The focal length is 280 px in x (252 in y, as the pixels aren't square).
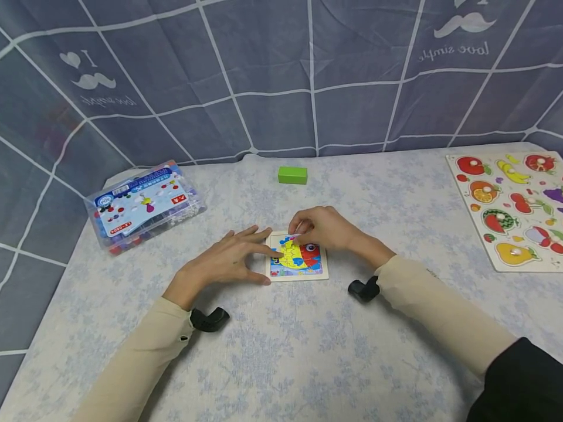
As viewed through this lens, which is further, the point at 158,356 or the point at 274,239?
the point at 274,239

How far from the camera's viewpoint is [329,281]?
1.553ft

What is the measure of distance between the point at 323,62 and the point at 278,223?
324mm

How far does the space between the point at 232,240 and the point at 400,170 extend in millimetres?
404

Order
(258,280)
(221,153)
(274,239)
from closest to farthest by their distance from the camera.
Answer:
(258,280) → (274,239) → (221,153)

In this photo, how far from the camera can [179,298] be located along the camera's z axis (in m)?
0.382

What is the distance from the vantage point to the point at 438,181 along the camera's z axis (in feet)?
1.906

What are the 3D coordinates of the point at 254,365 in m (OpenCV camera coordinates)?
(-0.040, 0.252, 0.406)

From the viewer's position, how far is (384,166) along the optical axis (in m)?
0.617

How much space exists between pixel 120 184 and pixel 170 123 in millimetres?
187

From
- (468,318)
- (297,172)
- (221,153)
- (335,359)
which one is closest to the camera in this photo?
(468,318)

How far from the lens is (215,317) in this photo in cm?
41.6

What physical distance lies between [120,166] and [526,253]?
0.862m

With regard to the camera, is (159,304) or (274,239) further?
(274,239)

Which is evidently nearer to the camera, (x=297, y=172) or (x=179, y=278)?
(x=179, y=278)

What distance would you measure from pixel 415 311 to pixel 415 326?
0.338ft

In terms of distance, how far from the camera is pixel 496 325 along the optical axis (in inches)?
12.31

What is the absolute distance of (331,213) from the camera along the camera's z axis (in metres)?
0.444

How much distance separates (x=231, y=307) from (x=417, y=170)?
491 mm

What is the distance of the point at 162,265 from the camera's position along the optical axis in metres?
0.519

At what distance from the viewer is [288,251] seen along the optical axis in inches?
20.09

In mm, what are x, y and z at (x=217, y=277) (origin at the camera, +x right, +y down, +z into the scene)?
(-96, 111, 416)

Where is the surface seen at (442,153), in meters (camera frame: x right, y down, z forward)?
(0.361, -0.143, 0.623)
